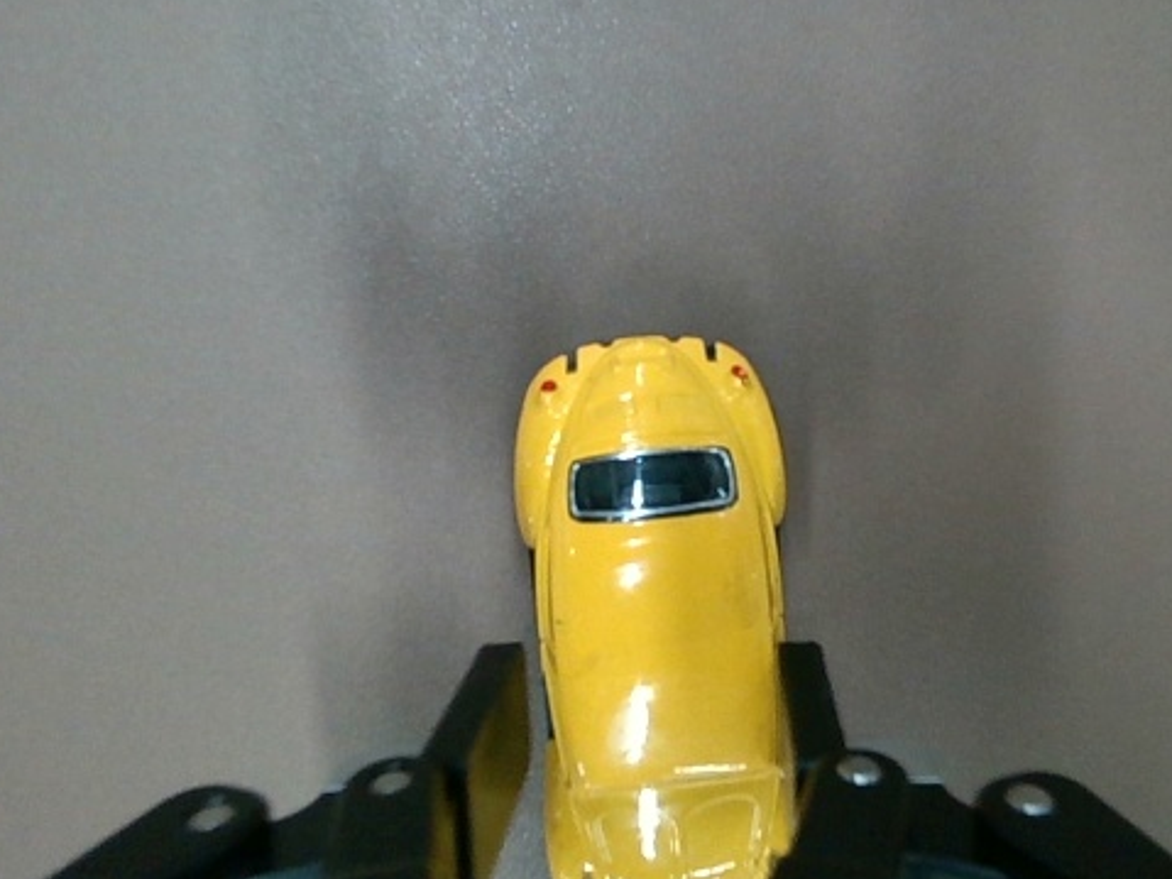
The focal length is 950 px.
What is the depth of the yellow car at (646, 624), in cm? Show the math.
True size ≈ 4.0 cm
Endpoints: (540, 634), (781, 612)
Size in pixels = sqrt((781 - 540)^2 + (634 - 612)^2) = 242 px
Depth = focal length * true size / size in pixels = 950 * 4.0 / 242 = 15.7 cm
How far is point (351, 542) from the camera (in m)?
0.177
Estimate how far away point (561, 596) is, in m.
0.152
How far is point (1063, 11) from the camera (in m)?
0.178
